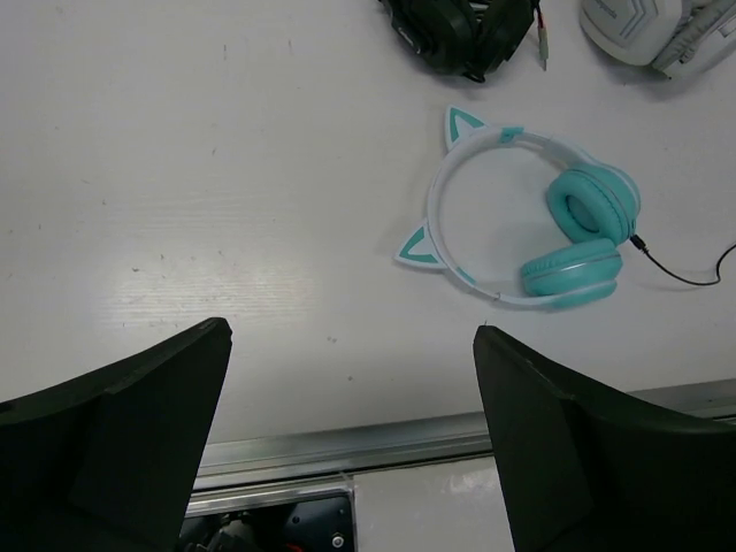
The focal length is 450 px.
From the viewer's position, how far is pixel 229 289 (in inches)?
16.40

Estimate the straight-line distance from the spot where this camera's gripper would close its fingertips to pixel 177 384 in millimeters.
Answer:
57

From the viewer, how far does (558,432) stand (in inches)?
3.34

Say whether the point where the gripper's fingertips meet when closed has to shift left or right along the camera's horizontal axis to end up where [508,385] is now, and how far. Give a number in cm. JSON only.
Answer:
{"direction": "right", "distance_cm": 4.1}

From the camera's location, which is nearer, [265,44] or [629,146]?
[265,44]

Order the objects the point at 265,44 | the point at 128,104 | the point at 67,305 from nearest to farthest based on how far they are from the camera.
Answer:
the point at 67,305 < the point at 128,104 < the point at 265,44

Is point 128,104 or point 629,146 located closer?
point 128,104

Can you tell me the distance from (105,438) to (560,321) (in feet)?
1.506

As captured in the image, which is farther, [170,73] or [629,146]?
[629,146]

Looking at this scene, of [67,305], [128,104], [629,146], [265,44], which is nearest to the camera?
[67,305]

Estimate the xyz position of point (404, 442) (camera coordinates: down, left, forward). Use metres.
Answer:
(0.154, -0.034, 0.430)

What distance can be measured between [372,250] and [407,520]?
25.5 cm

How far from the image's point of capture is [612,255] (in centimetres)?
40.3

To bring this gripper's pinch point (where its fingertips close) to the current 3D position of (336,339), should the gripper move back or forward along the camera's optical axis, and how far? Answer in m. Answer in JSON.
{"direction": "forward", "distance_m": 0.279}

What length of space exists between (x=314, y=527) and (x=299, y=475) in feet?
0.153

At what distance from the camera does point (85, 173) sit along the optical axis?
40.6cm

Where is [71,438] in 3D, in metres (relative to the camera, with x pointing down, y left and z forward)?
(0.025, 0.047, 0.072)

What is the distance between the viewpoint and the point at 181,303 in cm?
40.8

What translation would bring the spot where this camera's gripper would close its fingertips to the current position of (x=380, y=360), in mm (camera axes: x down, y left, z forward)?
(60, -18, 284)

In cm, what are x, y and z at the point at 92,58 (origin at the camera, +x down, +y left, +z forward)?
(-20.8, 25.8, 41.8)

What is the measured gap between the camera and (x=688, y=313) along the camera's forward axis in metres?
0.492

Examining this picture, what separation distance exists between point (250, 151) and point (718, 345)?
541 millimetres

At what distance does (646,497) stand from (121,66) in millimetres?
506

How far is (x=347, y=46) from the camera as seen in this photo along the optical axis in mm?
460

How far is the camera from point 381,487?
1.358 ft

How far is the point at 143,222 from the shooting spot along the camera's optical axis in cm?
41.0

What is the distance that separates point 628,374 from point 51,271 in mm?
570
